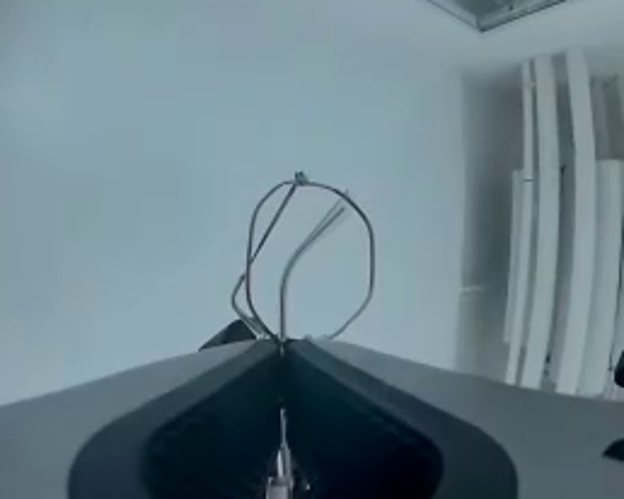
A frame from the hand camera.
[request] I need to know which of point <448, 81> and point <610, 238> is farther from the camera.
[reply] point <448, 81>
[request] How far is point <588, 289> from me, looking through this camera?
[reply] 1.23 m
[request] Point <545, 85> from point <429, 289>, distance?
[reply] 0.96 m
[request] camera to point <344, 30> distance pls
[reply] 1.11 m
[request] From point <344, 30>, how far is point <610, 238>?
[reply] 1.27 m
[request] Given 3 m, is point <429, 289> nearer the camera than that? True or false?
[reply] true
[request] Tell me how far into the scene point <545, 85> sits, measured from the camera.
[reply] 1.24 m
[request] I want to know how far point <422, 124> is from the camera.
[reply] 1.36 m
